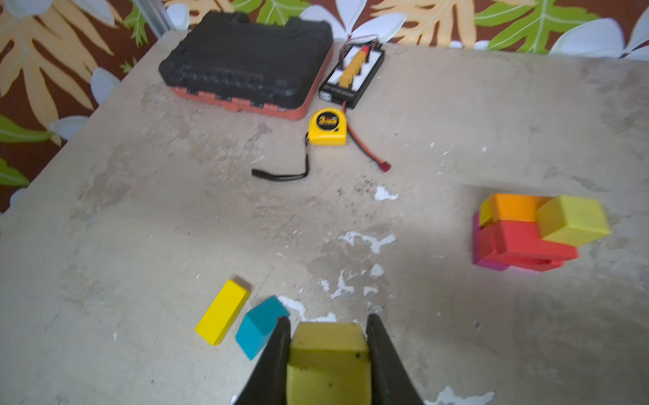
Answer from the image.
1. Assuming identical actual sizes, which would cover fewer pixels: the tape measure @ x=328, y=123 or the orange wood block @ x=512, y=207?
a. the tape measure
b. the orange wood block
a
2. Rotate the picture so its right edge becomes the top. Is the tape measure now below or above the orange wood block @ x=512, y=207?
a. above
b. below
b
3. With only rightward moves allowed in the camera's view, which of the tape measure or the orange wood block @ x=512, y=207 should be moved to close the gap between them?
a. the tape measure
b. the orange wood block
a
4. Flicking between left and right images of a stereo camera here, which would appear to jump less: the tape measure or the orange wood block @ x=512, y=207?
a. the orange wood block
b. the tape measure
b
